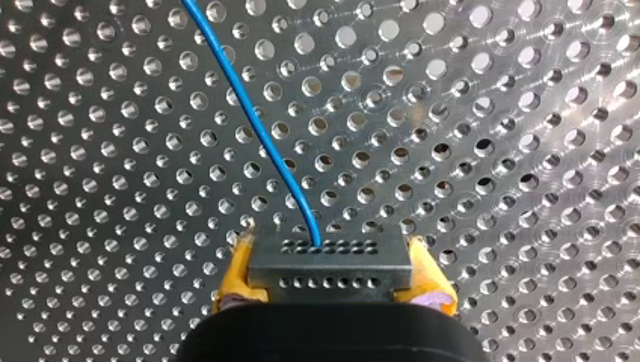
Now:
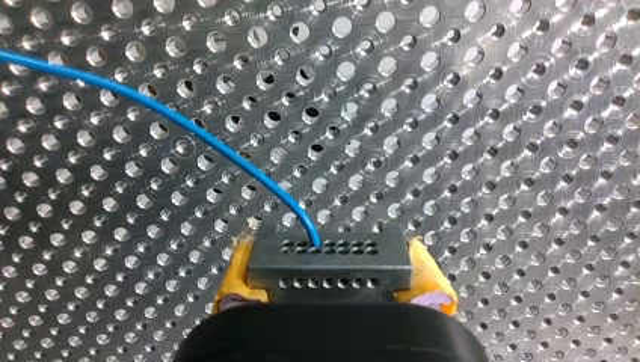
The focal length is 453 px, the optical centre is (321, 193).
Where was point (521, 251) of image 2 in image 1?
out of view
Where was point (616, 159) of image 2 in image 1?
out of view
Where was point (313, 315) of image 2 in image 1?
on the gripper
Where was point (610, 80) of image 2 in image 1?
out of view
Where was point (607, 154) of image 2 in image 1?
out of view
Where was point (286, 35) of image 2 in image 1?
out of view
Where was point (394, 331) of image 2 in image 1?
on the gripper
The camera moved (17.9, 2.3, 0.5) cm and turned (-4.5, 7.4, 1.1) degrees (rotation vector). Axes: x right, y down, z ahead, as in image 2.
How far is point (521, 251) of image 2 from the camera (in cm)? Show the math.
In image 1: out of view, so can't triangulate
Depth ~ 26.6 cm
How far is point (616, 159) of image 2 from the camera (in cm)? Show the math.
In image 1: out of view, so can't triangulate
Depth ~ 23.8 cm
